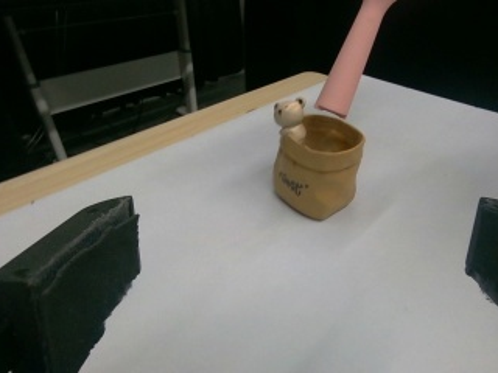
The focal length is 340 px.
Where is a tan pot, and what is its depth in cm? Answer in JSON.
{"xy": [316, 167], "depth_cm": 29.2}
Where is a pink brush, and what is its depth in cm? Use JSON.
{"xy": [336, 94], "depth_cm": 30.1}
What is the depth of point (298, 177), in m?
0.310
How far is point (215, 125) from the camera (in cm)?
53.4
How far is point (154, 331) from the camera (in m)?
0.235
